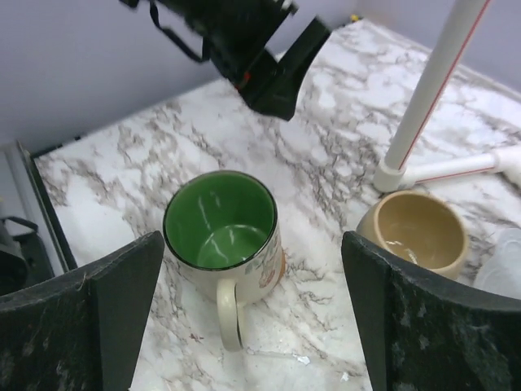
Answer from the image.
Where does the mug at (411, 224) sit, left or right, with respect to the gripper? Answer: Right.
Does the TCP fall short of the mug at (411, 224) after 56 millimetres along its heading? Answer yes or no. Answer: Yes.
